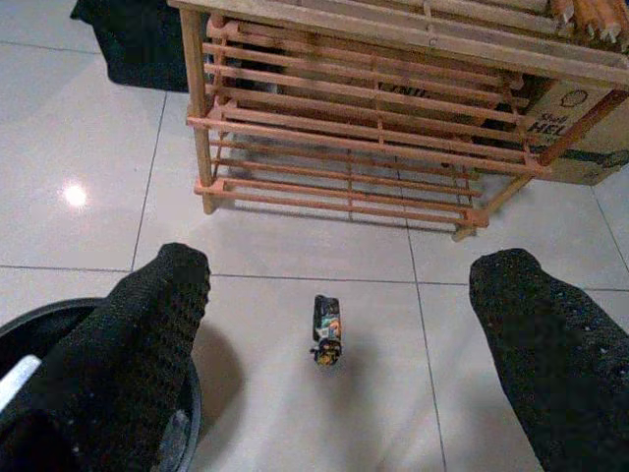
> What is the depth value of pixel (412, 416)? Report lengths in mm. A rough figure will do. Number only.
666
> Taking depth into account, what's the distance between pixel (412, 416) and pixel (414, 93)? Report lengths in mm. A rough figure will do. Number only.
576
> Camera-to-pixel (414, 93) range? Report lengths in mm. A rough figure will do. Number only.
742
> Where along the depth axis is pixel (54, 229), counting from the camera? Report lengths in mm. A rough figure will do. Number only.
704
> What's the depth to pixel (32, 237)? Report lengths in mm. A rough figure will do. Number only.
690
> Pixel (126, 75) — depth? Report lengths in mm. A rough figure will do. Number only.
871
> How far away does pixel (266, 339) sit from the point where this was shot? Report lengths in mm. A rough figure will do. Number only.
686
